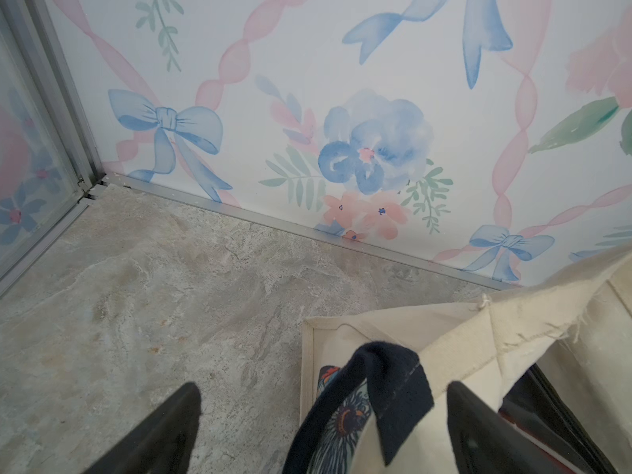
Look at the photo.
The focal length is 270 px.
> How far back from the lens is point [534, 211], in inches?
15.9 in
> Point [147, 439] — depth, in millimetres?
69 mm
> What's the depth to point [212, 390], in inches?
10.4 in
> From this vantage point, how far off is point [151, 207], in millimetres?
379 mm
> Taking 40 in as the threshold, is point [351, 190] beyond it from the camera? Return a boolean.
false
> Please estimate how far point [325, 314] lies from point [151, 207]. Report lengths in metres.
0.278 m
